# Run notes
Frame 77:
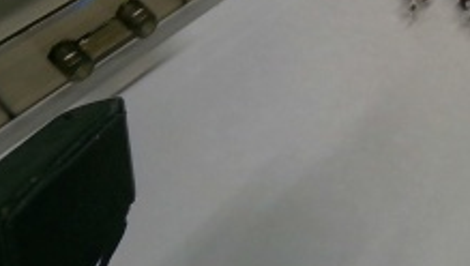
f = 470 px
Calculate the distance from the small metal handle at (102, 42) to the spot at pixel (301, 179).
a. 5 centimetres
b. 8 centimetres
b
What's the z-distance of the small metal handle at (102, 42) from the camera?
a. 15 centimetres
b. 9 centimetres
a
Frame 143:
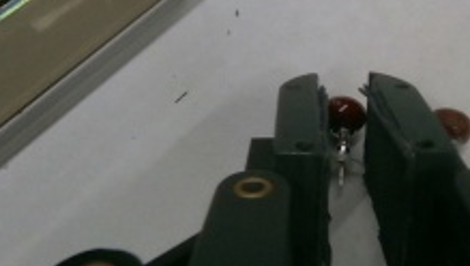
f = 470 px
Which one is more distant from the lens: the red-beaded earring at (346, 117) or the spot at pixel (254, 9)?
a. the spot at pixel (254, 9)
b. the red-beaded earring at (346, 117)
a
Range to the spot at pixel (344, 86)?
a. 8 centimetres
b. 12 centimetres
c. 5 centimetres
b
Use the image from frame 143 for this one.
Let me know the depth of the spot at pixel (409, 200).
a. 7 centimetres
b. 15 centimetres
a
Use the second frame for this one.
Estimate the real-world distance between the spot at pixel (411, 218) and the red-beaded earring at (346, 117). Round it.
3 centimetres
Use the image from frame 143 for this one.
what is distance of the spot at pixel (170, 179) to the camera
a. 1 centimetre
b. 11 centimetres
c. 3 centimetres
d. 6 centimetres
b
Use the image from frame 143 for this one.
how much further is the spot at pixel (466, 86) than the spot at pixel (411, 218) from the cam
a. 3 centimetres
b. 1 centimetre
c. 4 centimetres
c
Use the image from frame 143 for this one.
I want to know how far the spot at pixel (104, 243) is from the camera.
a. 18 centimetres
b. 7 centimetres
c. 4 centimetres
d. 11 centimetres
d
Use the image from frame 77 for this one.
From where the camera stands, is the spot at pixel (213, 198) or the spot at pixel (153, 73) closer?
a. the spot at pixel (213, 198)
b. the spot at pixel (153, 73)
a
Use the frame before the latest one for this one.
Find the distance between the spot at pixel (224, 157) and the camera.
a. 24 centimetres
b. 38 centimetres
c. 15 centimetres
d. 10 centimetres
c
